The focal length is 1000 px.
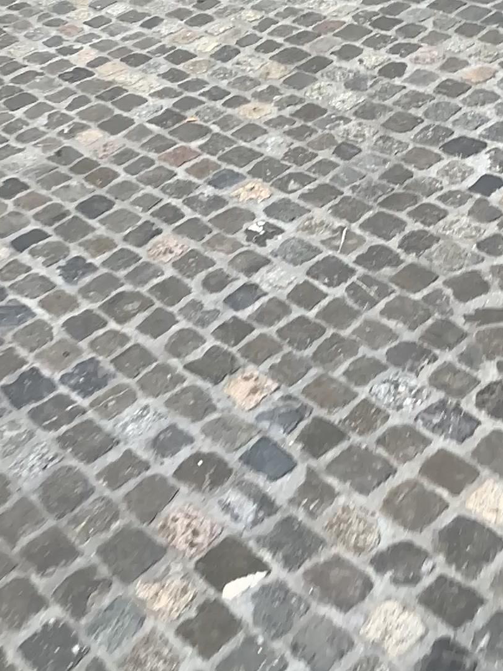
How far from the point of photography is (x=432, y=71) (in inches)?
116

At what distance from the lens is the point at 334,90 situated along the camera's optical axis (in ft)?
9.65

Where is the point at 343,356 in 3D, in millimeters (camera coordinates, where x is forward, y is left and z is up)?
(2082, -190, -42)

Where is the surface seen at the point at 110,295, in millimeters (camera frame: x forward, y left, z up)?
(2326, 329, 93)

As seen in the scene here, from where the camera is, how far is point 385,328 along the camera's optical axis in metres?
2.13

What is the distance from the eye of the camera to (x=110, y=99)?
3.07 metres

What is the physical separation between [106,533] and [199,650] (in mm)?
297

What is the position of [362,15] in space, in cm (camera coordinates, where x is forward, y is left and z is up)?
(330, -38, 108)

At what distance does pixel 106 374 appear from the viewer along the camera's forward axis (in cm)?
212

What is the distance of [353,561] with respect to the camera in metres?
1.71

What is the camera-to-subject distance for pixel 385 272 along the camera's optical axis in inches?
89.4

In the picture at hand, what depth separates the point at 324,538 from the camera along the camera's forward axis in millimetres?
1746

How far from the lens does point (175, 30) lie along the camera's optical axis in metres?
3.40

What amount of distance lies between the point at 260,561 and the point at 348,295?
0.71 metres
